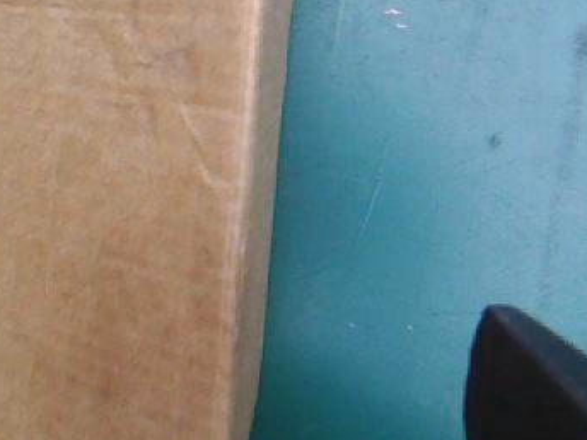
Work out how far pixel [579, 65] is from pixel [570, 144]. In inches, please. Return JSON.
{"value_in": 0.9}
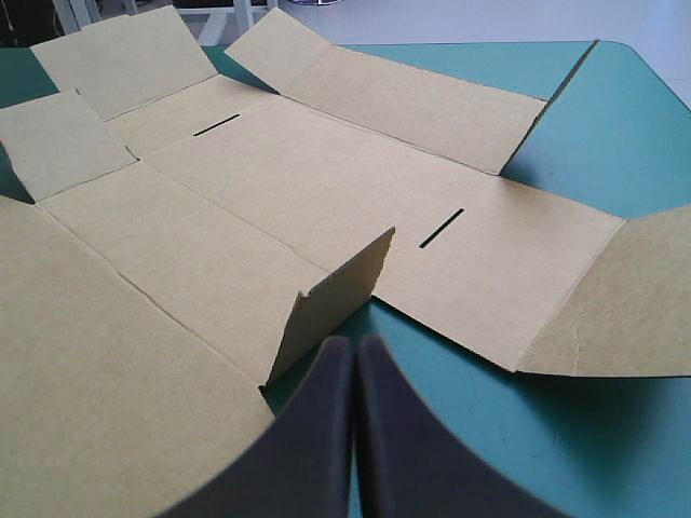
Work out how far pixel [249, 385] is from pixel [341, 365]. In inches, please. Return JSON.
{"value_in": 8.7}
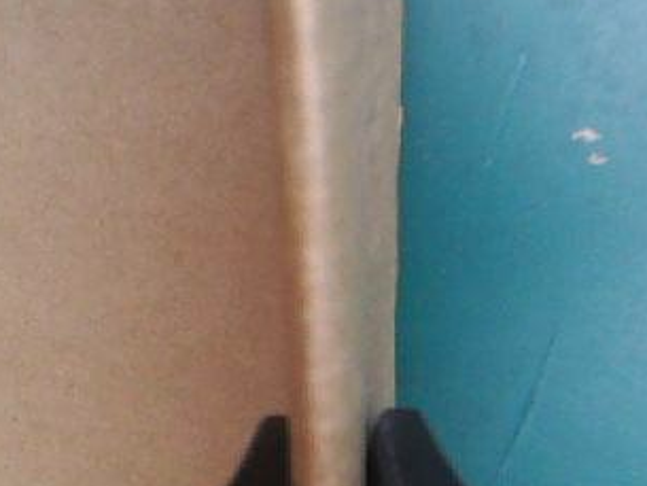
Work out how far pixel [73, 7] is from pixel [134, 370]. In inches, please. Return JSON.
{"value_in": 2.6}
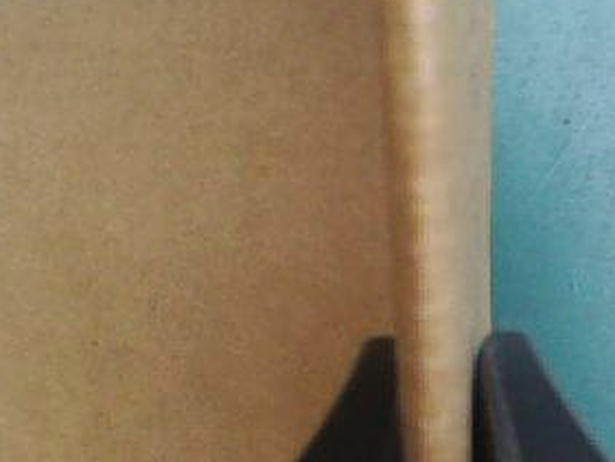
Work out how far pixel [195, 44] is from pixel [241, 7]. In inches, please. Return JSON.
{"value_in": 0.4}
